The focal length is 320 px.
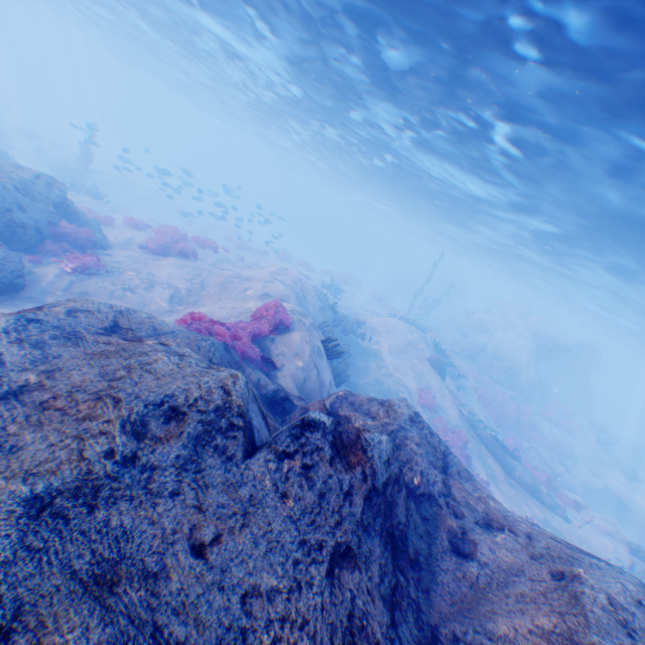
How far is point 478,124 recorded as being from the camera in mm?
13023

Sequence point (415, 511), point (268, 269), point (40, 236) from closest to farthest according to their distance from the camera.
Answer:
point (415, 511)
point (40, 236)
point (268, 269)

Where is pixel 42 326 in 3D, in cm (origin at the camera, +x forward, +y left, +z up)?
(498, 432, -5)

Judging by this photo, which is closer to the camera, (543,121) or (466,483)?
(466,483)

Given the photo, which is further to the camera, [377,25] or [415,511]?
[377,25]

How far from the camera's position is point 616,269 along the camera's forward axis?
20125 millimetres

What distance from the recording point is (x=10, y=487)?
9.17ft

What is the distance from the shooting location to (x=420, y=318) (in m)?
40.3

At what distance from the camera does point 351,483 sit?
13.1 feet

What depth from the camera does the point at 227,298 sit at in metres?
13.2

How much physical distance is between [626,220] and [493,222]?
36.8 ft

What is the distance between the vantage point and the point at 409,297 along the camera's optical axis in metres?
56.1

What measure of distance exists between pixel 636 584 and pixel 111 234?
21.4 m

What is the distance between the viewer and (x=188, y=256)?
53.0 ft

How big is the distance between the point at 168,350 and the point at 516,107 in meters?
13.1

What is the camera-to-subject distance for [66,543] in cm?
265

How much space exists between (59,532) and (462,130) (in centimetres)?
1745

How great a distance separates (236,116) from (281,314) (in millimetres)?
41800

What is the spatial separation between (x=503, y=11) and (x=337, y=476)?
11.0m

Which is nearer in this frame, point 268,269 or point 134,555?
point 134,555

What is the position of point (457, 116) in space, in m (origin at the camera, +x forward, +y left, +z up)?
(13.30, -5.55, 8.50)

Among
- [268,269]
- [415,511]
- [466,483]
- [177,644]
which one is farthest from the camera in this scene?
[268,269]

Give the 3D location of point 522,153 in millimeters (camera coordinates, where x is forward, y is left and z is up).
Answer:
(13312, -8258, 6968)
